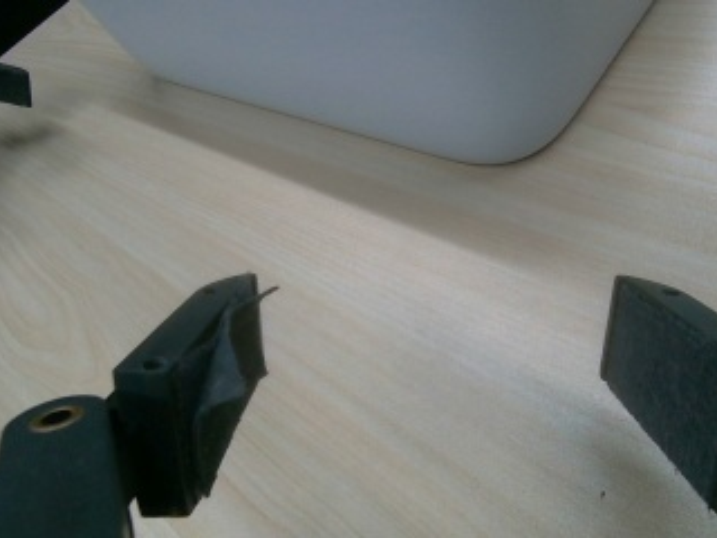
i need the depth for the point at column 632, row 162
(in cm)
About 15.9 centimeters.
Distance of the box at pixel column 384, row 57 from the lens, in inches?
Estimated at 6.3 inches.
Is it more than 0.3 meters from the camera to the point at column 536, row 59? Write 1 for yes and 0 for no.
0
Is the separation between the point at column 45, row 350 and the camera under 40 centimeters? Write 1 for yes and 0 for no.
1
